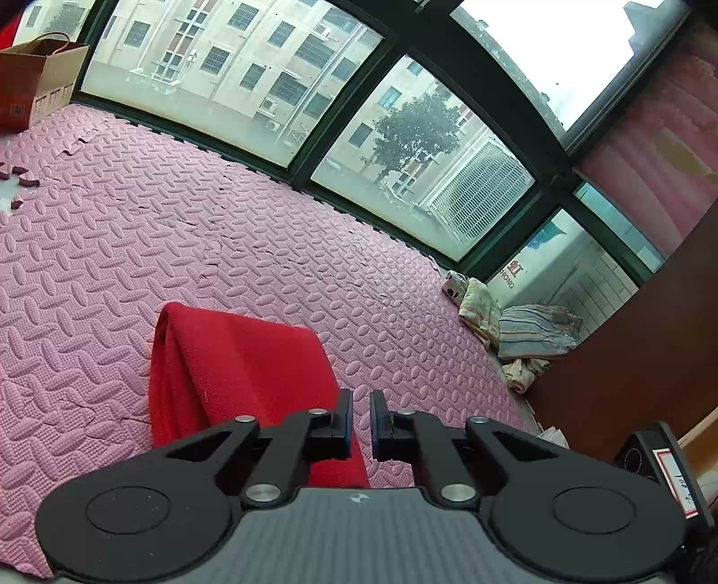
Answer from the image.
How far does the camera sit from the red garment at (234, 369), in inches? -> Around 8.8 in
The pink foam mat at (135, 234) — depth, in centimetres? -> Around 32.2 cm
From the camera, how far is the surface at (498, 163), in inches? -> Around 31.5 in
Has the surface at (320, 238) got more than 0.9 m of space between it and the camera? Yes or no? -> No
